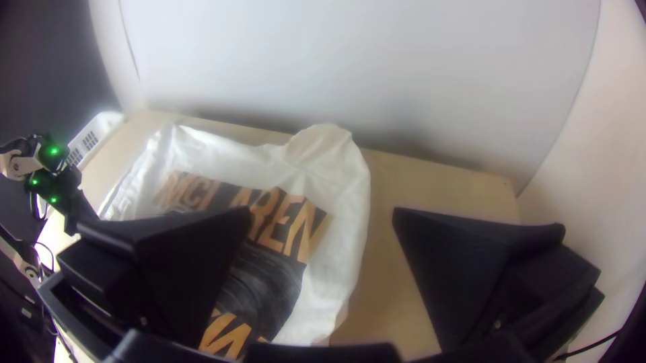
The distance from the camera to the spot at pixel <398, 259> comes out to three hundred twenty millimetres.
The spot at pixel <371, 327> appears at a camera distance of two hundred forty-five millimetres.
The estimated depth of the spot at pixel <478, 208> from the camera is three hundred seventy-eight millimetres.
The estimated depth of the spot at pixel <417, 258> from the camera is eighty-two millimetres.
